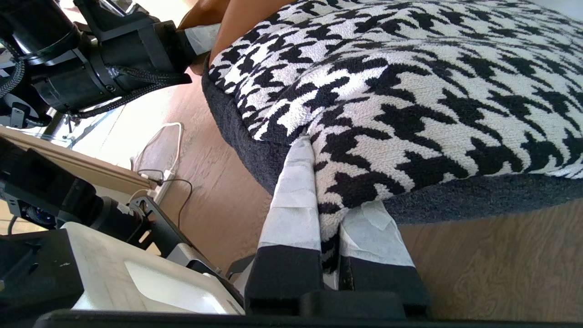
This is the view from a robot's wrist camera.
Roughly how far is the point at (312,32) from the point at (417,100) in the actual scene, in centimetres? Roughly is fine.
10 centimetres
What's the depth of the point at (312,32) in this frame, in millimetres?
184 millimetres
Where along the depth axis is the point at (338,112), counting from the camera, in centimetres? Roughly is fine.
12 centimetres
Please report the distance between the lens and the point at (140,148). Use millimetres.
1831 millimetres
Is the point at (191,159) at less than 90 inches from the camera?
Yes
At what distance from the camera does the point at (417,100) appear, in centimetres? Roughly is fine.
11 centimetres
